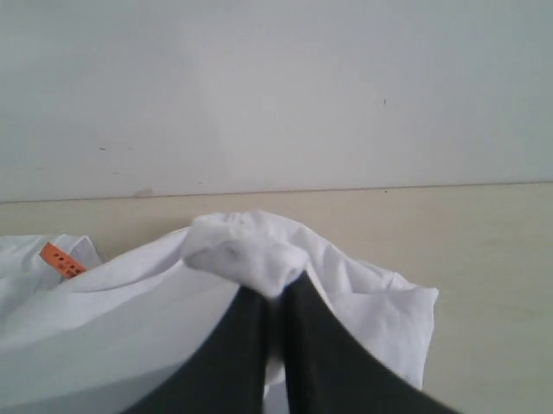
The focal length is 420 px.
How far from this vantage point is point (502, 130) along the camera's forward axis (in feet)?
1.02

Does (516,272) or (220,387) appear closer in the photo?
(220,387)

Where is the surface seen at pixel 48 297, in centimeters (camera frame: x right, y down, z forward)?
(-15.6, 7.5, 29.7)

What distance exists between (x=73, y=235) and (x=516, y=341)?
35.4cm

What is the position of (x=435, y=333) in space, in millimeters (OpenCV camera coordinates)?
(108, 98, 290)

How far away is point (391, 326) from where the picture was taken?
10.76 inches

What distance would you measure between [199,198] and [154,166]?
0.168 ft

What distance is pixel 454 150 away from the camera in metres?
0.33

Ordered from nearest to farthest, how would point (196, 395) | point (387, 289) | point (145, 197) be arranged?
point (196, 395) → point (387, 289) → point (145, 197)

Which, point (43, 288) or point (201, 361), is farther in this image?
point (43, 288)

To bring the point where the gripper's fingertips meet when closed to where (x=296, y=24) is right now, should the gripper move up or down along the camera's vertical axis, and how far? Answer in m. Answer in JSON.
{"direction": "up", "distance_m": 0.132}

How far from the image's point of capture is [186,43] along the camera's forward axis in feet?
0.88

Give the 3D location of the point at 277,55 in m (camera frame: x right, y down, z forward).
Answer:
(0.002, -0.085, 0.271)

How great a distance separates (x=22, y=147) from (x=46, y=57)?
10.4cm

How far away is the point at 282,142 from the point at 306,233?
74mm

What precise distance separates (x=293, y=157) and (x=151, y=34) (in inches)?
5.51

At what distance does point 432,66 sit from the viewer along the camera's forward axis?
0.27 m

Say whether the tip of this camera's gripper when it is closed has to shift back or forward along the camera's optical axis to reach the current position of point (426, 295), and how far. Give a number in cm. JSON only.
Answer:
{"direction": "forward", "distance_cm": 16.0}

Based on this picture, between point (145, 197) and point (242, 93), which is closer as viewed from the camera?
point (242, 93)

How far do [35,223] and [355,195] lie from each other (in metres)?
0.29

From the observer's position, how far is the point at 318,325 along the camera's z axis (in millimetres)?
86

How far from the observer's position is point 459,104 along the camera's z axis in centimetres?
29.6

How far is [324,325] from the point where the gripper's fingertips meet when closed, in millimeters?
35

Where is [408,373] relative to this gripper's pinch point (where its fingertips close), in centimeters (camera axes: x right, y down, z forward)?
(8.1, 8.1, 14.6)

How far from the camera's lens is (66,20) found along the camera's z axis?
260mm

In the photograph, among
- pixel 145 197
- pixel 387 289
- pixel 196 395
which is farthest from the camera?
pixel 145 197

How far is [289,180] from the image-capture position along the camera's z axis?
0.37 metres
